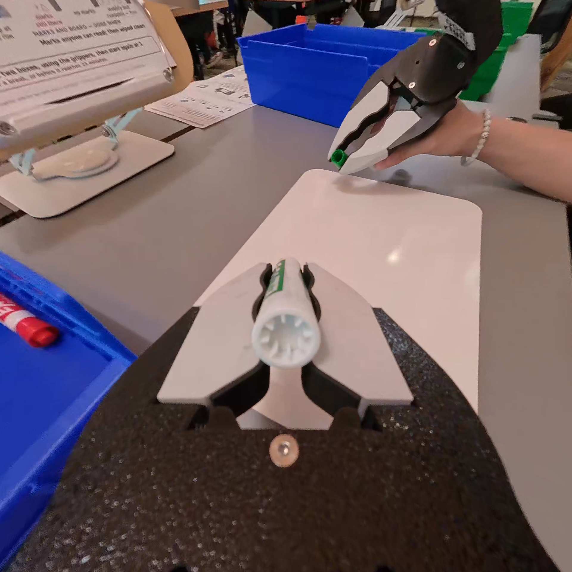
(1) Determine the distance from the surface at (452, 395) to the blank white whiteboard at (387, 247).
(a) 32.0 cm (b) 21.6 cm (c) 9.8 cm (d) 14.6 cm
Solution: b
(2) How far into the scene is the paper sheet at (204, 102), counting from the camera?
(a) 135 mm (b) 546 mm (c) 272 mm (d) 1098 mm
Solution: b
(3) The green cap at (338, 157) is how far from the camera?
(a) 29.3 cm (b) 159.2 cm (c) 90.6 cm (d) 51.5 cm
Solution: a
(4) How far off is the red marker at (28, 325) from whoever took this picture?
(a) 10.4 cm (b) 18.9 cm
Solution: b
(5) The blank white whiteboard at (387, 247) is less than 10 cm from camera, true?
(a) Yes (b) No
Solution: b
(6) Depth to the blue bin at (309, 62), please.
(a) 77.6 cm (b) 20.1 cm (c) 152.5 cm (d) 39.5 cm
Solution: d
